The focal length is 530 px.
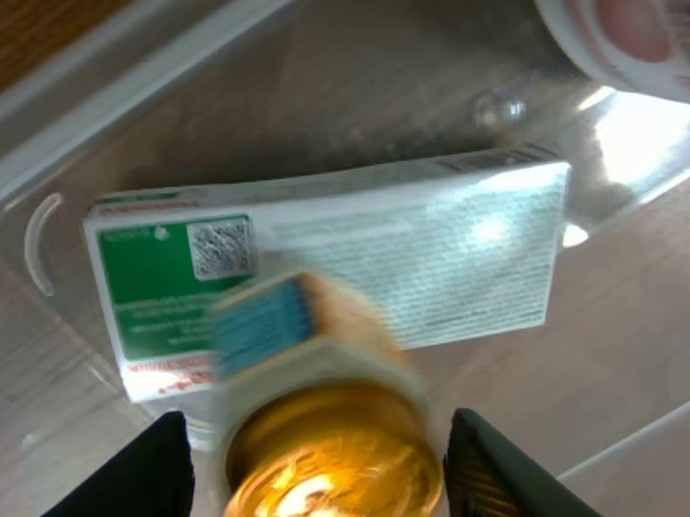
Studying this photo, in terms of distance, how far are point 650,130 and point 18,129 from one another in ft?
0.615

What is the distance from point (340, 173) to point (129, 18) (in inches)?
2.59

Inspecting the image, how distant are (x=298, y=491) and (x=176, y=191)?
3.14 inches

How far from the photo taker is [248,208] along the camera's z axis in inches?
4.76

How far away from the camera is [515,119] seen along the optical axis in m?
0.161

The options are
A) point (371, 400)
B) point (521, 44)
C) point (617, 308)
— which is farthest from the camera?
point (617, 308)

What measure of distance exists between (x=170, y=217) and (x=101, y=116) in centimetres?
4.2

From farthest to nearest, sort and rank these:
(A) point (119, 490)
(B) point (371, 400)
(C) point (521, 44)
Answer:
(C) point (521, 44) > (B) point (371, 400) > (A) point (119, 490)

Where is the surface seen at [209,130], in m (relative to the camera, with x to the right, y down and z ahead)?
(-0.037, -0.035, 0.143)

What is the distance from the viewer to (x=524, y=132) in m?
0.163

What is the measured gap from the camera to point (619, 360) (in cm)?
21.2

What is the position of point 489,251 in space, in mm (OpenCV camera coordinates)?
(38, -2, 141)

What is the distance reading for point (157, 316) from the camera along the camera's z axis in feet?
0.413

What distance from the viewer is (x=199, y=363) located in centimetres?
13.4

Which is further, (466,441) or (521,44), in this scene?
(521,44)

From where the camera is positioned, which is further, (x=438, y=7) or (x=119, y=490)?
(x=438, y=7)

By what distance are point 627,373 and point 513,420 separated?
5.0cm

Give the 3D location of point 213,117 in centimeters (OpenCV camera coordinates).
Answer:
(-3.6, -3.8, 14.2)

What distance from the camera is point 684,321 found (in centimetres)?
21.1

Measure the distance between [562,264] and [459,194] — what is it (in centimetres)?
7.5

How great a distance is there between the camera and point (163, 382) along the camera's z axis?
13.4 cm

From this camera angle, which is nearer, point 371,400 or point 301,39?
point 371,400

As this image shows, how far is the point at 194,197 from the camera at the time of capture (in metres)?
0.126
